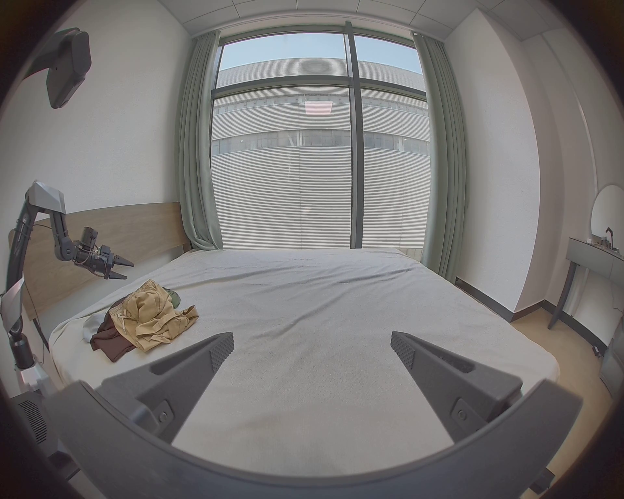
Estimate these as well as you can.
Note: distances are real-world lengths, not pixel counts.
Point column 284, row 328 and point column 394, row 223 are 138.1 centimetres apart.
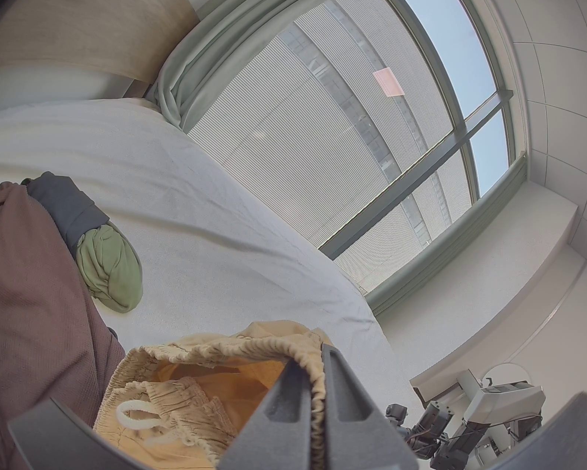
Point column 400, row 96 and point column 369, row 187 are 72.4 centimetres apart.
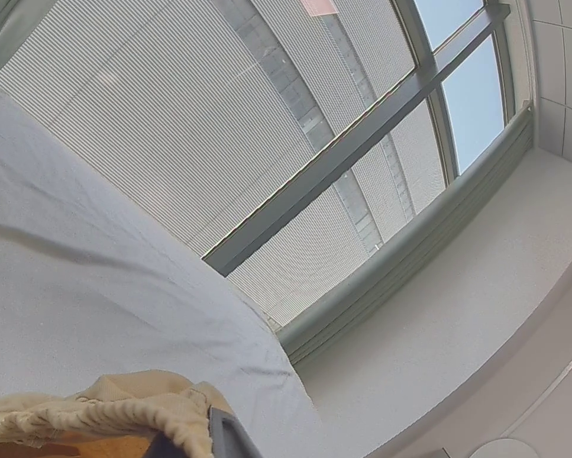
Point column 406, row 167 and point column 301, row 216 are 77.3 centimetres apart.
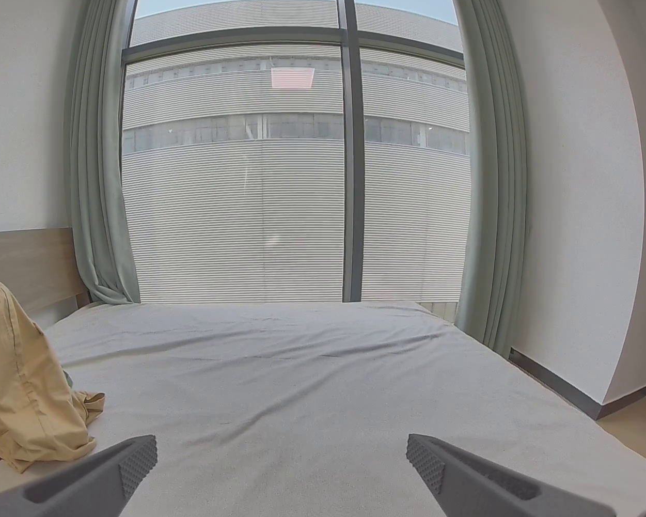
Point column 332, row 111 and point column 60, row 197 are 167.3 centimetres apart.
